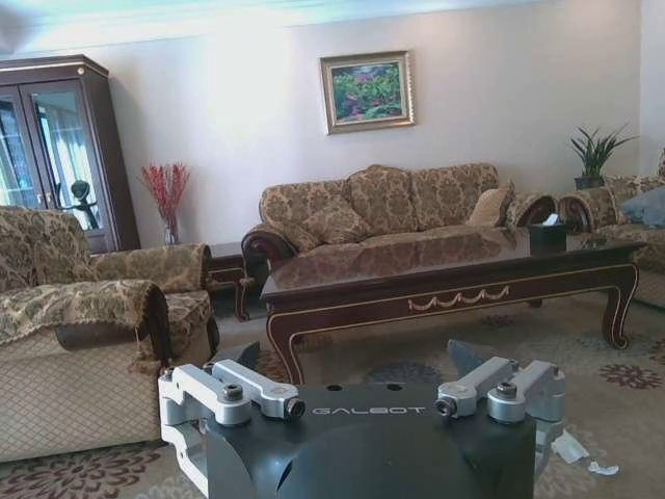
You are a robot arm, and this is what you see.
Let me know the depth of the spot at (x=255, y=313). I need it in feet.
Answer:
About 10.5 feet from the camera.
Find the distance between the spot at (x=58, y=52) and the spot at (x=609, y=132). I need it in feet.
Answer:
16.2 feet
What's the spatial distance between the spot at (x=255, y=313) and the spot at (x=388, y=173) in feet?
Answer:
Roughly 5.3 feet.
Of the spot at (x=395, y=51) and the spot at (x=78, y=105), is the latter farther from the camera? Write 1 for yes and 0 for no.
Answer:
0
